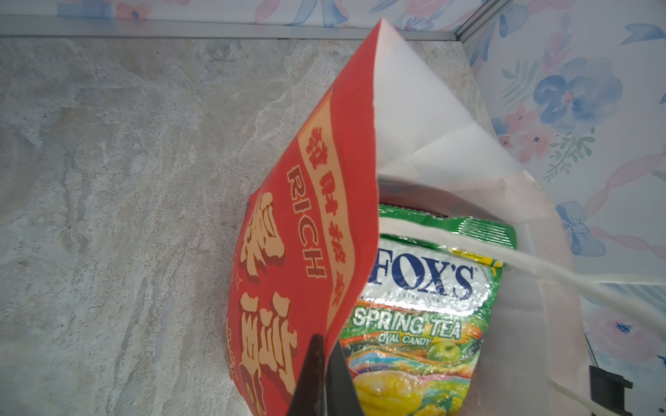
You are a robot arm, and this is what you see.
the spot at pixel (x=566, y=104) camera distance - 0.559 metres.
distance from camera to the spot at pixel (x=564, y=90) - 0.554 metres.
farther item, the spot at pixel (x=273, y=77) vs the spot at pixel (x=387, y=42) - The spot at pixel (x=273, y=77).
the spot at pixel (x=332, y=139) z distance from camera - 0.086 metres.
